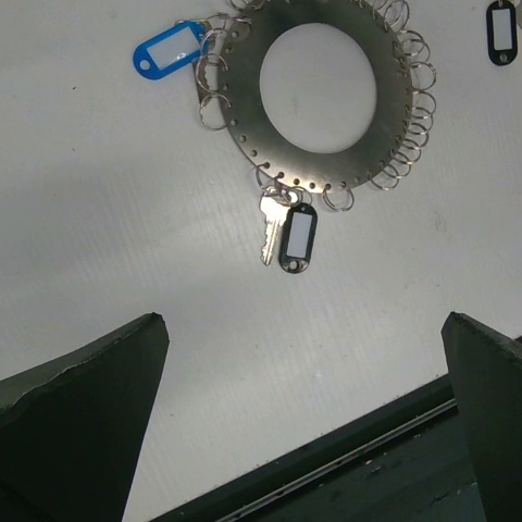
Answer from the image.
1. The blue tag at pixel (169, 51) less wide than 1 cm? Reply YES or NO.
NO
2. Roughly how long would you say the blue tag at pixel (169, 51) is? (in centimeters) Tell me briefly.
The length of the blue tag at pixel (169, 51) is about 4.9 cm.
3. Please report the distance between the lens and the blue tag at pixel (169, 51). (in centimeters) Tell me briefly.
In camera coordinates, the blue tag at pixel (169, 51) has a depth of 28.8 cm.
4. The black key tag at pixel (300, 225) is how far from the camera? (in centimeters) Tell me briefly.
Measured from the camera, the black key tag at pixel (300, 225) is 32.4 cm away.
